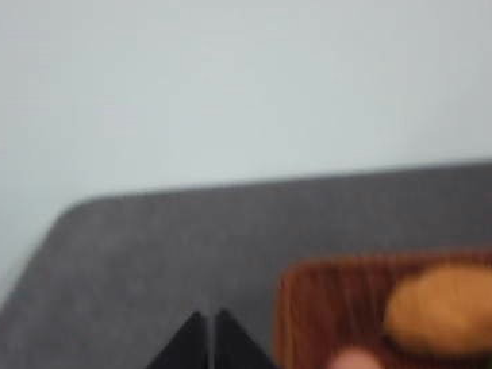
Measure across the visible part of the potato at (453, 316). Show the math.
True size ≈ 6.3 cm
Endpoints: (453, 264), (453, 356)
Size in the image = 356 - 264 = 92 px
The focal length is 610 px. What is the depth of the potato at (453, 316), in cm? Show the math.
Depth = focal length × true size / size in the image = 610 × 6.3 / 92 = 41.8 cm
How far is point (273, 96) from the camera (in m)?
0.737
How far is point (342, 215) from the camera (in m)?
0.686
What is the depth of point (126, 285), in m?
0.620
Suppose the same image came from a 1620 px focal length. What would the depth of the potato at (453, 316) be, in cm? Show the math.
Depth = focal length × true size / size in the image = 1620 × 6.3 / 92 = 110.9 cm
